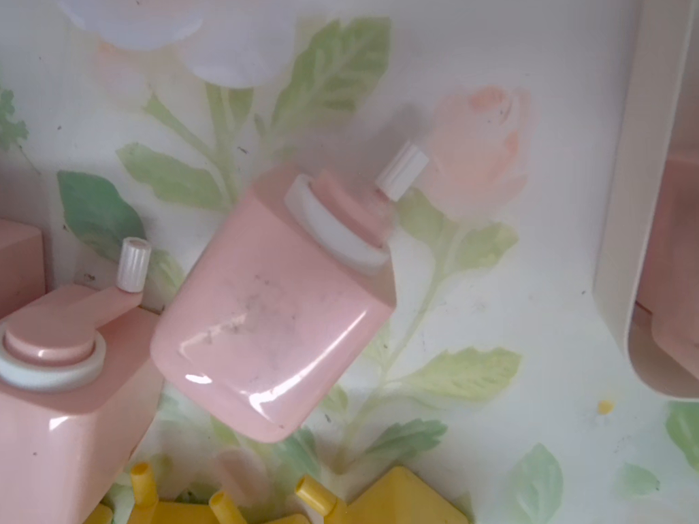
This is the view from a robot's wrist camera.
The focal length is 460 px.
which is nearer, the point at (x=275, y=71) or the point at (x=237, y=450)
the point at (x=275, y=71)

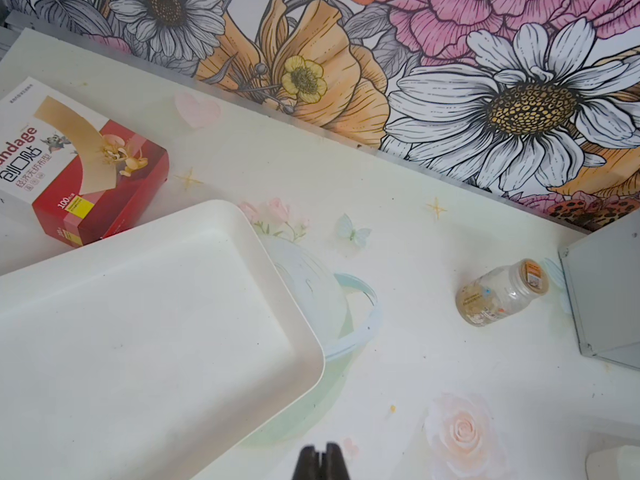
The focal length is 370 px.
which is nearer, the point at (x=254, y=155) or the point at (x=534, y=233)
the point at (x=254, y=155)

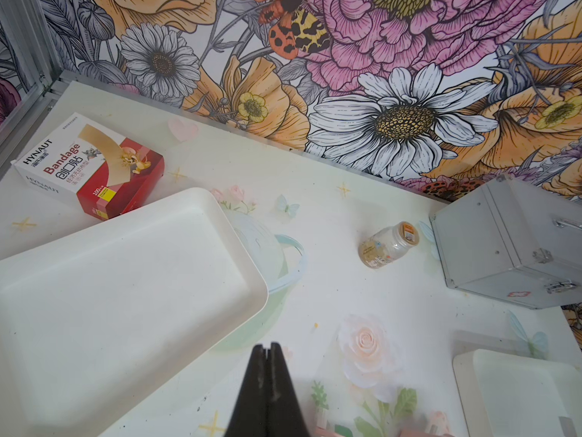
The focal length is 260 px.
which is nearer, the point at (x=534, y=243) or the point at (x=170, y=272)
the point at (x=170, y=272)

